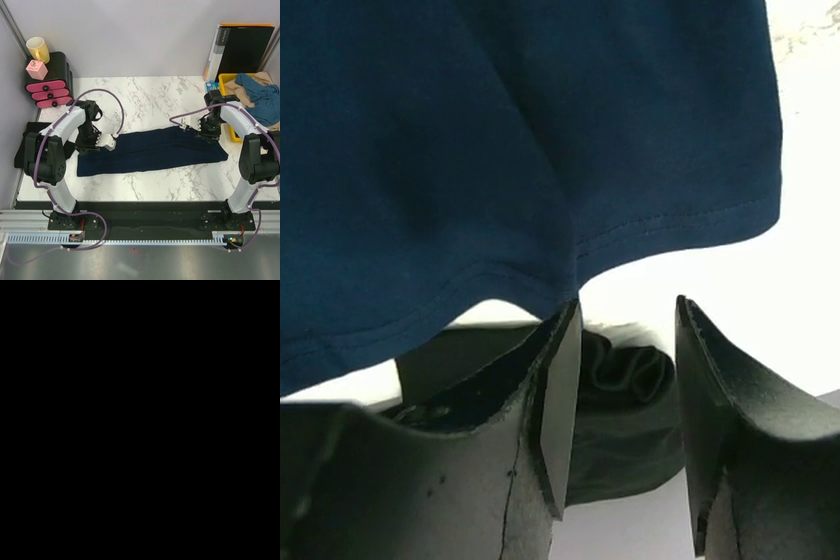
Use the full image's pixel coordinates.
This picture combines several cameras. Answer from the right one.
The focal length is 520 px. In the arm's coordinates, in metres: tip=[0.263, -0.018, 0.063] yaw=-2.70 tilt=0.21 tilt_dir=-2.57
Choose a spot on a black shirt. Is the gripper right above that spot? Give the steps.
Black shirt: pixel (624, 415)
Going straight down, the gripper lands at: (597, 193)
Gap right in the image ≈ 0.001 m
Gap up in the image ≈ -0.115 m
Image right, in the arm's axes = (cos(yaw), sin(yaw)) = (cos(-2.70), sin(-2.70)) = (-0.904, -0.427)
Image up, in the arm's axes = (-sin(yaw), cos(yaw)) = (0.427, -0.904)
Move = gap right * image right + gap up * image up = 0.001 * (-0.904, -0.427) + (-0.115) * (0.427, -0.904) = (-0.050, 0.104) m
Target = tip + move = (0.263, -0.018) + (-0.050, 0.104) = (0.213, 0.086) m
Length of the move = sqrt((-0.050)^2 + 0.104^2) = 0.115 m
Lined up (within 0.02 m)? 0.115 >= 0.02, so no
